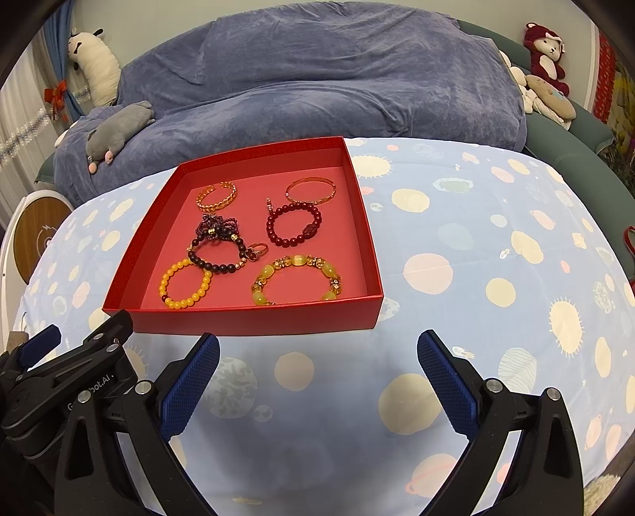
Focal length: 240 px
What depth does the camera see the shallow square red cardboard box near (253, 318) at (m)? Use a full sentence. The distance from the camera to the shallow square red cardboard box near (253, 318) comes out to 0.162 m.
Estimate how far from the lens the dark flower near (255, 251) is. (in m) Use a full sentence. Judging by eye, the dark flower near (255, 251) is 0.236 m from the camera.
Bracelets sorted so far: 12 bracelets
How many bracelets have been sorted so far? So far, 12 bracelets have been sorted.
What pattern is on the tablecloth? It has planets and round spots in cream, white and peach on light blue.
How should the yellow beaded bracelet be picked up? Gently pinch the beads, without pulling.
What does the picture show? Robot grippers reach toward a shallow red box of bracelets on a cloth-covered table, with a draped sofa and plush toys behind.
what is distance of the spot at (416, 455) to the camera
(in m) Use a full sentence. Relative to the camera, the spot at (416, 455) sits at a depth of 0.122 m.
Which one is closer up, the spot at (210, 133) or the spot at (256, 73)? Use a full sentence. Comparing the spot at (210, 133) and the spot at (256, 73), the smaller distance from the camera belongs to the spot at (210, 133).
